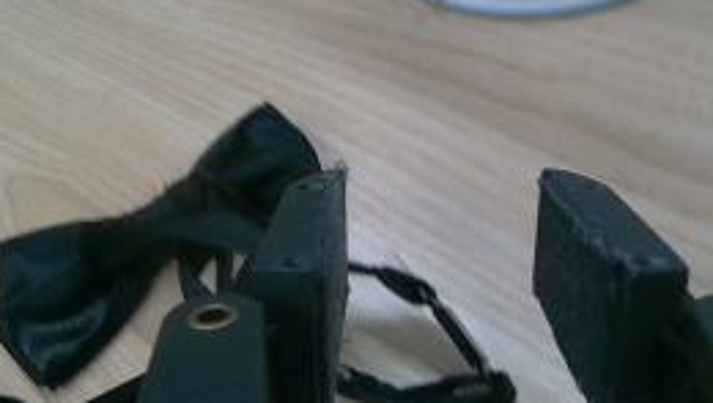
Looking at the spot at pixel x=171, y=248 and the spot at pixel x=53, y=146, the one further back is the spot at pixel x=53, y=146.
The distance from the spot at pixel x=659, y=97 to the spot at pixel x=78, y=171 is 19.5 centimeters.
In camera coordinates, the spot at pixel x=659, y=97 has a depth of 17.5 centimeters.
